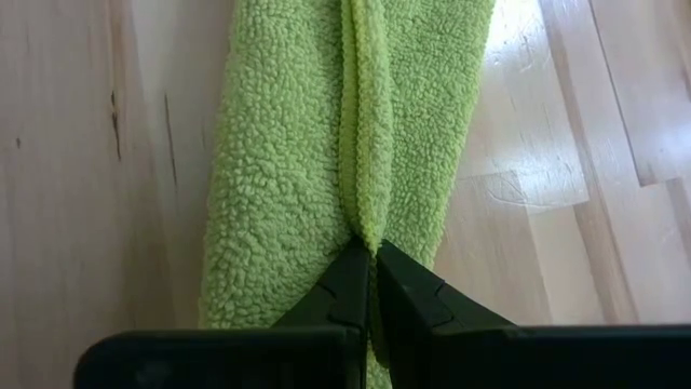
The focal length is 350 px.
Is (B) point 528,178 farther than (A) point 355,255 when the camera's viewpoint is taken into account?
Yes

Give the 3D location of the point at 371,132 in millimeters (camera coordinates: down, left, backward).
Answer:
(-18, -8, -105)

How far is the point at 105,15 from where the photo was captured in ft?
0.274

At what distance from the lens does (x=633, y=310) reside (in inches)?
5.72

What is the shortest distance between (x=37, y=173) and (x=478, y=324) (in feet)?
0.305

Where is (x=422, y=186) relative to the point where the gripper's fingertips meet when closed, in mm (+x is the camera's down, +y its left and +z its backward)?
(-20, -14, -1)

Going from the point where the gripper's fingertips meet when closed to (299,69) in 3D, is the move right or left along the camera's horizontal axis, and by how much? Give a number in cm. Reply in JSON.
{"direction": "left", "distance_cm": 2.3}

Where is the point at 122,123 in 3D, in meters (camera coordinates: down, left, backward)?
(-0.016, 0.052, -0.082)

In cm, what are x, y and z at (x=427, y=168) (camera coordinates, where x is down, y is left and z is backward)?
(-0.8, -2.7, -11.2)

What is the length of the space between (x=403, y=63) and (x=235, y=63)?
0.055m

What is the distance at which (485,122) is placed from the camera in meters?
0.127

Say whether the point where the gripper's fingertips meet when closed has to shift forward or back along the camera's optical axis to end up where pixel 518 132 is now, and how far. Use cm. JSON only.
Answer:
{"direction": "forward", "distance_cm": 2.4}

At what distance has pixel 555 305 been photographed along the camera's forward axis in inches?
5.04

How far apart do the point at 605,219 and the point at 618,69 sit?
77 mm

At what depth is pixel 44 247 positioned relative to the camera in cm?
7.3

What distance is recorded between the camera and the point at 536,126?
13.8cm

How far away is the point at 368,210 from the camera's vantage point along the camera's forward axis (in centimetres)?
10.0

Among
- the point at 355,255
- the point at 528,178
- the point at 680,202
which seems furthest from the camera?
the point at 680,202

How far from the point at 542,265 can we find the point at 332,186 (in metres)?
0.086

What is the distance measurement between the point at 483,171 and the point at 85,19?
12.2 cm

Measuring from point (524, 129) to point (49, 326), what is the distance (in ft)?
0.506

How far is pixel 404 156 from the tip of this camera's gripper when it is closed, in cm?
3.1

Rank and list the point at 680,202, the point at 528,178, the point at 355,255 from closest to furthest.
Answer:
the point at 355,255
the point at 528,178
the point at 680,202

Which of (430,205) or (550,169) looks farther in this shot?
(550,169)

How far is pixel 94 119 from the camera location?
0.080m

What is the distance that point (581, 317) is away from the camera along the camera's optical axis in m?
0.132

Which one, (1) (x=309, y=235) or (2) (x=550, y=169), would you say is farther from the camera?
(2) (x=550, y=169)
